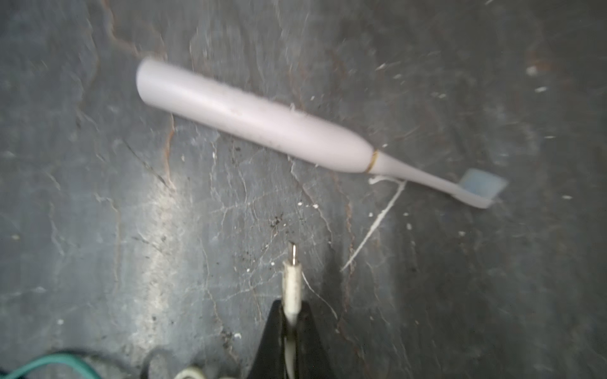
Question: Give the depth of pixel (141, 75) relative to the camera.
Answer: 0.112 meters.

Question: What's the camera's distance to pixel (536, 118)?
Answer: 0.148 meters.

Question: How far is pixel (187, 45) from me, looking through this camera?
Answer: 0.140 meters.

